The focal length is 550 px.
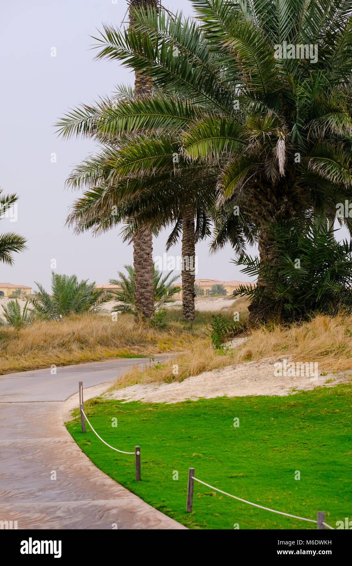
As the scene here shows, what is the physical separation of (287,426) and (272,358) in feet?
11.6

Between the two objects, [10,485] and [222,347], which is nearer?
[10,485]

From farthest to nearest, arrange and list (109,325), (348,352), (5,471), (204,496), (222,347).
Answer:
1. (109,325)
2. (222,347)
3. (348,352)
4. (5,471)
5. (204,496)

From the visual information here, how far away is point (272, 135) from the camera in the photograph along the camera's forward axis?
1243 centimetres

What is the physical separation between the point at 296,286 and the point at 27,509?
368 inches

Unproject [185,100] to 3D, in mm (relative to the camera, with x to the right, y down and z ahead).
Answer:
(243, -4621, 13945)

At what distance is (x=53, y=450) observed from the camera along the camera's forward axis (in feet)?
24.1

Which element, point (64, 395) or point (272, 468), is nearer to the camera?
point (272, 468)

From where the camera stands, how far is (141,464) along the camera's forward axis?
645cm

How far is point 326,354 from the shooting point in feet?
35.4

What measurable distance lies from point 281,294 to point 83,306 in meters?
14.6

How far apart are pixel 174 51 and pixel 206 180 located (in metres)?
3.57

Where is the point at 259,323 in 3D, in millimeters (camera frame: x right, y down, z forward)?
(2098, 1001, 13719)

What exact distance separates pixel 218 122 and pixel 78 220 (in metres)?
4.87

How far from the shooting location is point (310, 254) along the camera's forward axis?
12.8 meters

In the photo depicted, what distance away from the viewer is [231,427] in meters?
7.97

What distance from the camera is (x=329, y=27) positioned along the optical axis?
13.2m

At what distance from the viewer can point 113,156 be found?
13.3 meters

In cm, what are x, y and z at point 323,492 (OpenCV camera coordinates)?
(139, 197, 518)

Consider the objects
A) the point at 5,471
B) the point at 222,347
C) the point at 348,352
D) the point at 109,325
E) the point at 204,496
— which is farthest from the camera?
the point at 109,325

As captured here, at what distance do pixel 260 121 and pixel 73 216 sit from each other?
560 cm

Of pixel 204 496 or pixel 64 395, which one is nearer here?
pixel 204 496

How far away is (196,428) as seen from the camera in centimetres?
812
